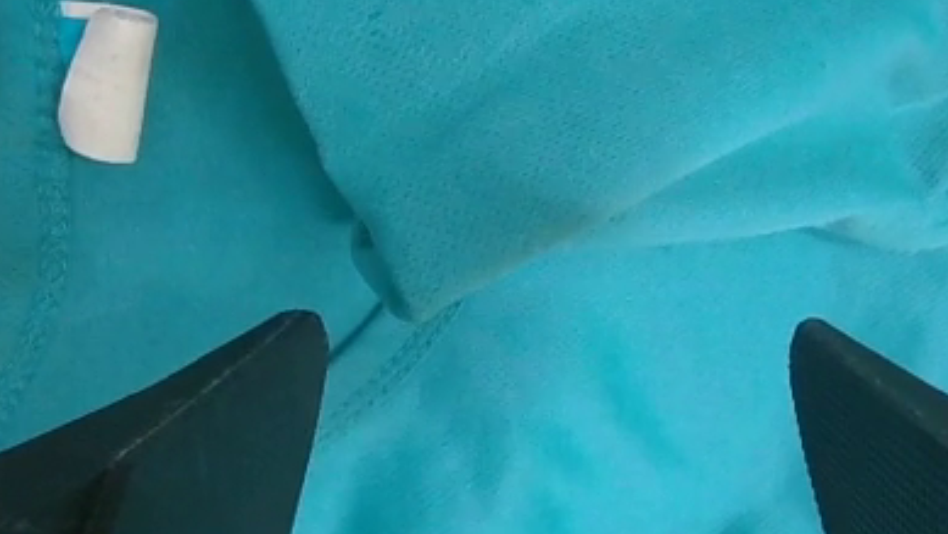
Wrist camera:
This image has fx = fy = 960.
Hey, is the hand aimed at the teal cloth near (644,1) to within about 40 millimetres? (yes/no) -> Yes.
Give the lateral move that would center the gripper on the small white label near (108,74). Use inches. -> Left by 2.7 inches.
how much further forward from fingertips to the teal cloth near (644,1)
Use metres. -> 0.057 metres.
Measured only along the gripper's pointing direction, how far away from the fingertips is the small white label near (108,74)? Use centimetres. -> 2.9 centimetres.
